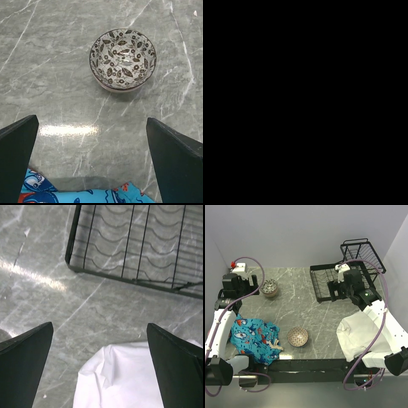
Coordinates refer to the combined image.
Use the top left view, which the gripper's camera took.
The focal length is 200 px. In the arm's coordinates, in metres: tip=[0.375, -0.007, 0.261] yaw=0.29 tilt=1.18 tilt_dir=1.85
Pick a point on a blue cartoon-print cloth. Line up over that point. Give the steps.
Blue cartoon-print cloth: pixel (90, 201)
Where the gripper would land: (91, 142)
Offset right in the picture ≈ 0.001 m
Offset up in the picture ≈ -0.095 m
Picture right, in the arm's axes = (cos(yaw), sin(yaw)) = (cos(0.29), sin(0.29)) = (0.958, 0.286)
Picture up, in the arm's axes = (-sin(yaw), cos(yaw)) = (-0.286, 0.958)
Move = offset right * picture right + offset up * picture up = 0.001 * (0.958, 0.286) + (-0.095) * (-0.286, 0.958) = (0.028, -0.091) m
Target = tip + move = (0.375, -0.007) + (0.028, -0.091) = (0.403, -0.098) m
Distance to move = sqrt(0.028^2 + (-0.091)^2) = 0.095 m
Lined up to begin with (within 0.02 m)? 0.095 >= 0.02, so no
